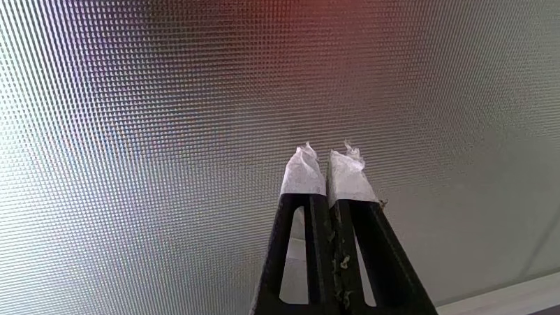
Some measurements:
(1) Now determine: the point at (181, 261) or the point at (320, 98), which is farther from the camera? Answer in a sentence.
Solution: Comparing the point at (181, 261) with the point at (320, 98), the object at greater depth is the point at (181, 261).
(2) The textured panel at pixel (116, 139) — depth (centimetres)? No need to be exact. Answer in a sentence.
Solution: The textured panel at pixel (116, 139) lies at roughly 27 centimetres from the camera.
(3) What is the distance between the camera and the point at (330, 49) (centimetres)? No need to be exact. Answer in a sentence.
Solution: The distance from the camera to the point at (330, 49) is 26 centimetres.
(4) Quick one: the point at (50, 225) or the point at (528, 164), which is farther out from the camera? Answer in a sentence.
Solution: Looking at the point at (528, 164) and the point at (50, 225), the one further back is the point at (528, 164).
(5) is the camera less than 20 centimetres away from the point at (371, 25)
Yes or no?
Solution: No.
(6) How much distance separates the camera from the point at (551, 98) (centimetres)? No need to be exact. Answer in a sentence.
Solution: The point at (551, 98) has a depth from the camera of 31 centimetres.
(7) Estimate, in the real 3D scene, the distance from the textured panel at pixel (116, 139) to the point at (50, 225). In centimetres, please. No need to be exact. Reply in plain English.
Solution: Straight-line distance, the textured panel at pixel (116, 139) to the point at (50, 225): 8 centimetres.
